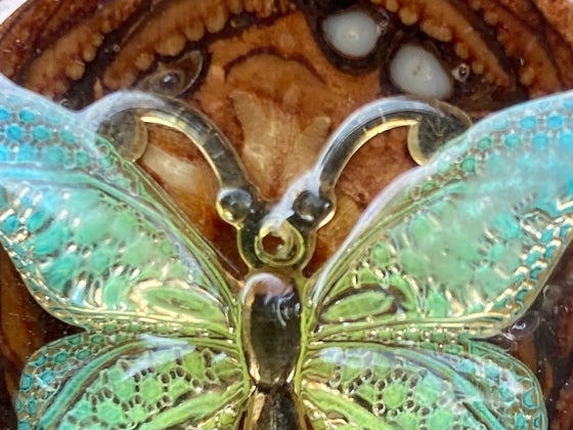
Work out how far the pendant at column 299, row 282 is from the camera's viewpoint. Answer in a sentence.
The pendant at column 299, row 282 has a depth from the camera of 4 inches.
